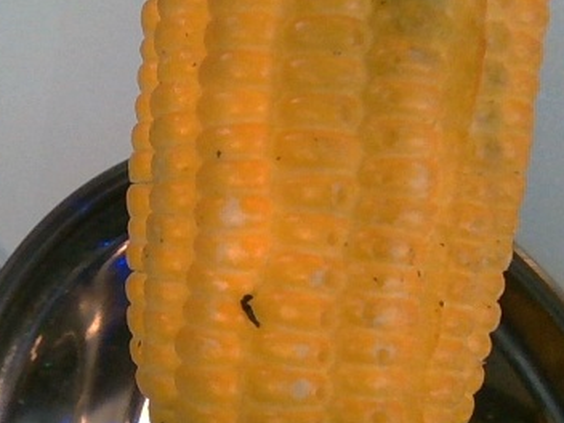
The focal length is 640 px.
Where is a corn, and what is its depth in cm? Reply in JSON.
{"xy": [345, 37], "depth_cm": 6.6}
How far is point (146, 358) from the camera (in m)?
0.076
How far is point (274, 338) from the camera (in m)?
0.067
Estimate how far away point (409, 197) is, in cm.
6.6
